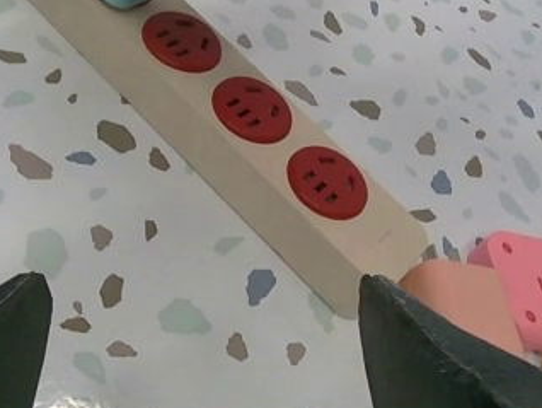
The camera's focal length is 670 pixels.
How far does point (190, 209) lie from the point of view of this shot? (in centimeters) 27.9
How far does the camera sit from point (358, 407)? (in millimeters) 259
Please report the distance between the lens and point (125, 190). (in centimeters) 27.1
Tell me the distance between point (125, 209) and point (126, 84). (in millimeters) 62
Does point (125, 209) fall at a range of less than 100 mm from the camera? No.
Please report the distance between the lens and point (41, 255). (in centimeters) 23.9
